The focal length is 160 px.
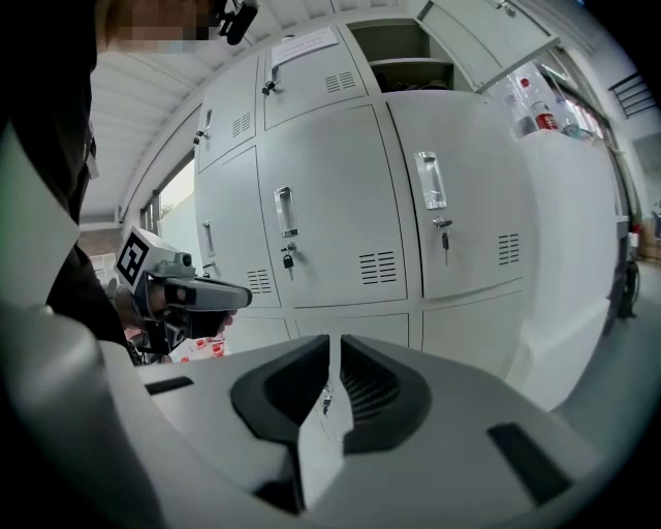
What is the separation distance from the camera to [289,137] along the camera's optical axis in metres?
0.304

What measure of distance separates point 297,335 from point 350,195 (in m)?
0.352

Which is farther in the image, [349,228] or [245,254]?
[245,254]

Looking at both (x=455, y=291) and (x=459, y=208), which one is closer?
(x=459, y=208)

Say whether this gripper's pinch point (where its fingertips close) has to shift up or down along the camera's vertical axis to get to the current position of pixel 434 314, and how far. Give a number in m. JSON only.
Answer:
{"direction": "down", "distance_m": 0.064}

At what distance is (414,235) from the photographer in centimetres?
27.5

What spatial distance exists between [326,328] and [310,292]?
93mm

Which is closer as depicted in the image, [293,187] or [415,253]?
[415,253]

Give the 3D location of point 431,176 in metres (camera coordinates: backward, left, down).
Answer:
(-0.237, -0.180, -0.152)

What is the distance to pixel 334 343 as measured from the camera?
1.147 ft

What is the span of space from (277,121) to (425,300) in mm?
544

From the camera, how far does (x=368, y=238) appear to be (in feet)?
0.976

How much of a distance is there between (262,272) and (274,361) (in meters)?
0.340

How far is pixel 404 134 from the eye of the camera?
0.242m

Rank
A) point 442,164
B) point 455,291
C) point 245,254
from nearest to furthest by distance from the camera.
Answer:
point 442,164 → point 455,291 → point 245,254

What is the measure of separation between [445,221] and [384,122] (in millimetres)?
236

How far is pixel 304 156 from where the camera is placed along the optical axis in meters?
0.303

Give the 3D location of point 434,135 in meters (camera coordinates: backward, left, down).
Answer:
(-0.225, -0.200, -0.243)

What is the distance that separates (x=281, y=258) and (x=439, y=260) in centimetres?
33.3

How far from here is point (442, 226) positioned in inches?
9.03

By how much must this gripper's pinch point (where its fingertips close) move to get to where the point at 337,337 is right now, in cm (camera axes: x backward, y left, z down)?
(-23.8, -1.8, 13.1)

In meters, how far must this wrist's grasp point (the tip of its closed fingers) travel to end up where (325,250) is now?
0.226

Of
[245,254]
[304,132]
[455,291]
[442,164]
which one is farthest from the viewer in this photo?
[245,254]

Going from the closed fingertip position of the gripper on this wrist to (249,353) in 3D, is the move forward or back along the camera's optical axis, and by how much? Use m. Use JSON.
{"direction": "back", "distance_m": 0.039}

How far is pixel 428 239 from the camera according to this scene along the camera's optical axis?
0.262 meters

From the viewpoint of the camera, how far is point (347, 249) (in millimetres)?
310

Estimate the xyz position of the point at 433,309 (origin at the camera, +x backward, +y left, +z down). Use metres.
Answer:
(-0.285, -0.211, 0.105)
